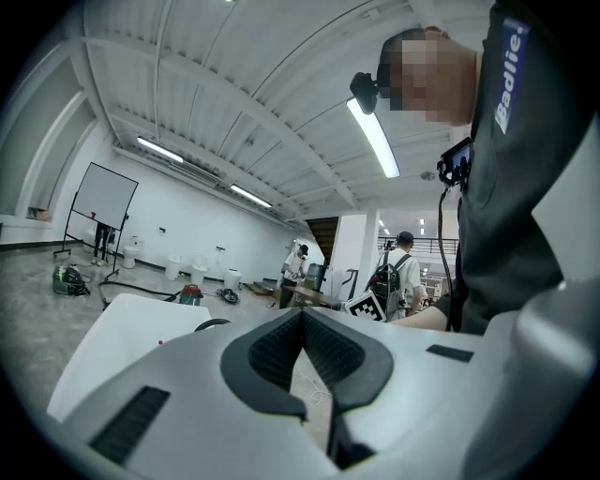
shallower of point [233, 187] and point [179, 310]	point [179, 310]
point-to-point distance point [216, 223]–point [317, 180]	3.44 m
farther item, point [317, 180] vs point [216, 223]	point [216, 223]
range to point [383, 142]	1.26 m
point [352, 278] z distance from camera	3.42 m
